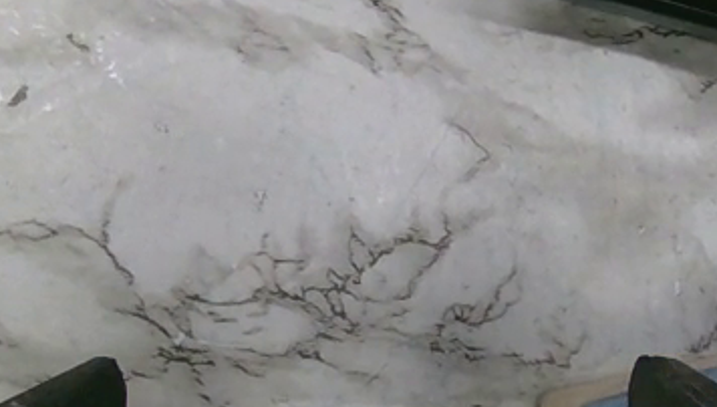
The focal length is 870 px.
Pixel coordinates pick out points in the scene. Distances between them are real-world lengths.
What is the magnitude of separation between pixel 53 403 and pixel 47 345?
0.111 metres

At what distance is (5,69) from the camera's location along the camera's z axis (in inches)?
8.81

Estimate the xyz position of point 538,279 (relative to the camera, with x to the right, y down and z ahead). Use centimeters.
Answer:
(5.5, 2.3, 26.3)

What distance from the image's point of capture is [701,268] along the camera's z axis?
28.0 centimetres

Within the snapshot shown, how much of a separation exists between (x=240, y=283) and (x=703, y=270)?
0.152 meters

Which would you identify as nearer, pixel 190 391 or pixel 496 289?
pixel 190 391

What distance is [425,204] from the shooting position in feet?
0.833

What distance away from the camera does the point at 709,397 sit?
0.114 meters

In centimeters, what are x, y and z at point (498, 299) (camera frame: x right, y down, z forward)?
(4.2, 2.9, 25.9)

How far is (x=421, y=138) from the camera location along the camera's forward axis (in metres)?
0.254

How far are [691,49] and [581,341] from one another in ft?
0.335

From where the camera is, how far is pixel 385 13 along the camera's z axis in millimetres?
252

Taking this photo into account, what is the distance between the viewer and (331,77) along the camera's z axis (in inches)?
9.72

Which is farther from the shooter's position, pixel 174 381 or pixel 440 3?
pixel 440 3

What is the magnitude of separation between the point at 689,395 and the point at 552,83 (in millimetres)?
163

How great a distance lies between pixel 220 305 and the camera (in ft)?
0.776

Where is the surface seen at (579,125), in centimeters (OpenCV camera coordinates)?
(6.9, -2.4, 26.9)

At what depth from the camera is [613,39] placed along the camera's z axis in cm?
27.3

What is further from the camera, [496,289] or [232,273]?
[496,289]

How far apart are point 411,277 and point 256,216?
0.048 metres

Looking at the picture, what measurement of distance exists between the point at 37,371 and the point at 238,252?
5.9 cm
